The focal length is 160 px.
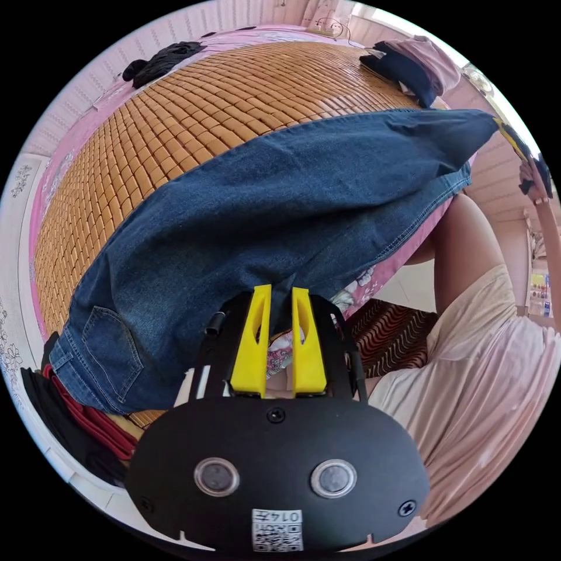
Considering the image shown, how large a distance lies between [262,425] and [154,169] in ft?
1.172

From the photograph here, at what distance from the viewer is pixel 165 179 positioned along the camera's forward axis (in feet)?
0.622

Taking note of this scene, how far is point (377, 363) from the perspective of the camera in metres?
0.345

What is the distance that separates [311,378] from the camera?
0.064 meters

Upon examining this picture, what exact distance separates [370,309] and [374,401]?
0.382 m

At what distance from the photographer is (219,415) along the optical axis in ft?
0.145

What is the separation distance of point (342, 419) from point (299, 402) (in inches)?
0.65

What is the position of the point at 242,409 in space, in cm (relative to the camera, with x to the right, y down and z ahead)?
(-1.4, 4.3, 4.7)

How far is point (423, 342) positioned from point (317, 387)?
0.379 meters

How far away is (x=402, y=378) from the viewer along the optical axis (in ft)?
0.711

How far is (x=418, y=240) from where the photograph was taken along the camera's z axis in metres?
0.255

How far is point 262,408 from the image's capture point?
0.047 meters

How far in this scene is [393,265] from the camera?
25.2cm

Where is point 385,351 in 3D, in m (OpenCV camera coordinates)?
(0.265, 0.167, 0.351)

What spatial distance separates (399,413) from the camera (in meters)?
0.162

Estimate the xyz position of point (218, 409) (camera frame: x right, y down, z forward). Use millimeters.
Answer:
(-22, 43, 46)
